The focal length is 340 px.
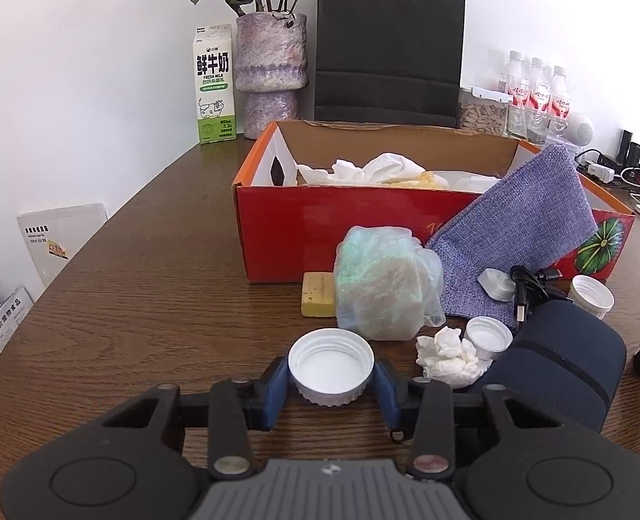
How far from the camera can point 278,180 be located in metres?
0.298

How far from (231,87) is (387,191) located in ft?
1.640

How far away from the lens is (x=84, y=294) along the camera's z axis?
222 millimetres

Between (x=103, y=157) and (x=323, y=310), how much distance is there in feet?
2.623

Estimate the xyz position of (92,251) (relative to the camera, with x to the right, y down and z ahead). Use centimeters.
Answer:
(-22.1, -1.2, 27.7)

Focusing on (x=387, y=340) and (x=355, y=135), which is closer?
(x=387, y=340)

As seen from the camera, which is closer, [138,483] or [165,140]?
[138,483]

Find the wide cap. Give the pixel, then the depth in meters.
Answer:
[331,372], 0.150 meters

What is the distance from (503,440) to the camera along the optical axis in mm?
60

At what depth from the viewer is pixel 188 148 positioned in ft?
2.293

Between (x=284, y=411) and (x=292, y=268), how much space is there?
99 millimetres

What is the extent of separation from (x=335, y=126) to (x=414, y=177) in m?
0.174

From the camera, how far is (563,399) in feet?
0.372

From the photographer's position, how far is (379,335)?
0.170m

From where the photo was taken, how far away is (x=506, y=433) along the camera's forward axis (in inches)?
2.51

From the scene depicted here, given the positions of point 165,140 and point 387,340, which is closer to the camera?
point 387,340

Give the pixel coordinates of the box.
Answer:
(335, 232)

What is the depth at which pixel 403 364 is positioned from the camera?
6.81 inches

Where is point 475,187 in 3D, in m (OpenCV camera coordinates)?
(0.127, -0.062, 0.256)
